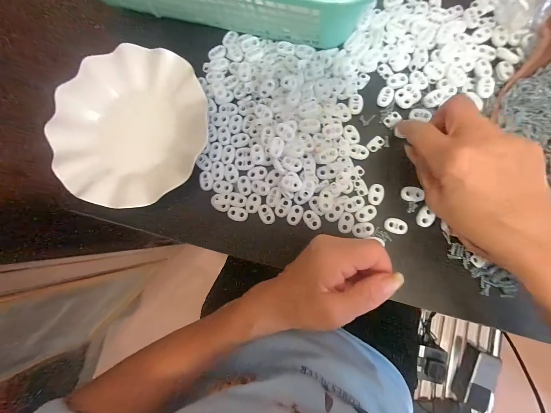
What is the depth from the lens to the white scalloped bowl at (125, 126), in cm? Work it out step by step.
Edges: (125, 43), (125, 208)
Actual size across the view ≈ 19.4 cm
Apparent size = 208 − 43 = 165 px
Focal length ≈ 250 px
Distance from the camera = focal length × actual size ÷ apparent size = 250 × 19.4 ÷ 165 = 29.4 cm
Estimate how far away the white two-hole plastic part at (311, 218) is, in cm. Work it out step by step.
Edges: (305, 211), (318, 228)
Actual size across the view ≈ 2.4 cm
Apparent size = √((318 − 305)² + (228 − 211)²) = 21 px
Distance from the camera = focal length × actual size ÷ apparent size = 250 × 2.4 ÷ 21 = 28.6 cm
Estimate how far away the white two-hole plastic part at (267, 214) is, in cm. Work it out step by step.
Edges: (266, 204), (266, 224)
Actual size across the view ≈ 2.2 cm
Apparent size = 224 − 204 = 20 px
Distance from the camera = focal length × actual size ÷ apparent size = 250 × 2.2 ÷ 20 = 27.5 cm
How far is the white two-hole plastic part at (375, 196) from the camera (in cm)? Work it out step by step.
Edges: (375, 184), (375, 205)
Actual size across the view ≈ 2.3 cm
Apparent size = 205 − 184 = 21 px
Distance from the camera = focal length × actual size ÷ apparent size = 250 × 2.3 ÷ 21 = 27.4 cm
